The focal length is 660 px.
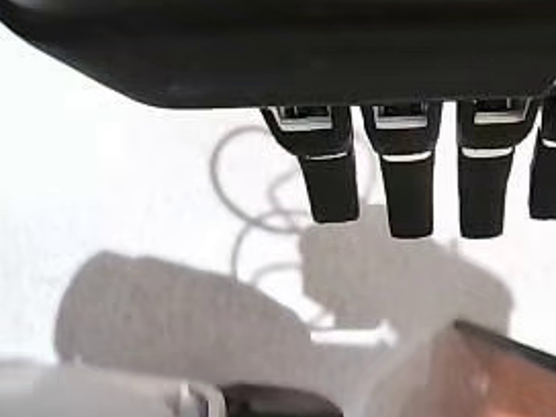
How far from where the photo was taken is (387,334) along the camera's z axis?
53.1 cm

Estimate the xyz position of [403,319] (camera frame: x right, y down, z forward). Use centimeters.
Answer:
(10.1, 9.2, 53.4)

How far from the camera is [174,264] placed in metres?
0.546

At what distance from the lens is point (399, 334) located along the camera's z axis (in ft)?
1.743

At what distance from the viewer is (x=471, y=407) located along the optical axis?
0.515 m

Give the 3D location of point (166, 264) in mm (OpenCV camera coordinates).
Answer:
(-82, 45, 546)

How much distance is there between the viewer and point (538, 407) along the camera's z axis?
20.17 inches

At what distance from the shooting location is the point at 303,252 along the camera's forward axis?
54.8cm

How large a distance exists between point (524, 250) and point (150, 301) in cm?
30.7

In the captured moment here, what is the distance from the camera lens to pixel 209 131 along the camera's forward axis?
0.570 meters

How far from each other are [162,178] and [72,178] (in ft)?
0.209

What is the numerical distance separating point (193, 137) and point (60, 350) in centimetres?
18.8

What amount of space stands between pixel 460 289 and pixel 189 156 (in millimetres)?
244

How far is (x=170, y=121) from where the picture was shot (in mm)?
571

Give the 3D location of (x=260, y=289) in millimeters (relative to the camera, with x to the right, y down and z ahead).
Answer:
(-13, 65, 541)

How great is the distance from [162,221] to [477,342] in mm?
269

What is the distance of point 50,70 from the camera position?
58.1 cm
